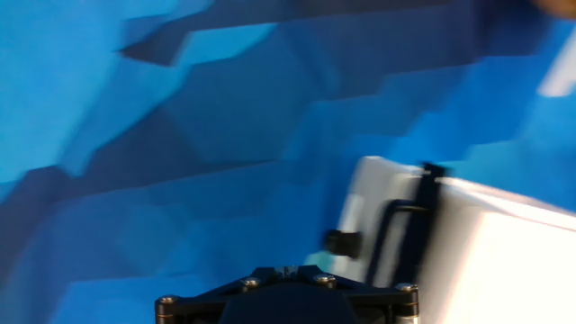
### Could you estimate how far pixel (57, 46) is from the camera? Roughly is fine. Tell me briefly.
It's 365 mm away.

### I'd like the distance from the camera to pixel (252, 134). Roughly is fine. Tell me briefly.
Its depth is about 418 mm.

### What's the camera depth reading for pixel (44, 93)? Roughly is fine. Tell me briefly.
Close to 371 mm.

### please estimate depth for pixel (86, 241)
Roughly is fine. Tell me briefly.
That's 407 mm.

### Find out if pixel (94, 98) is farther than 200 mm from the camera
yes

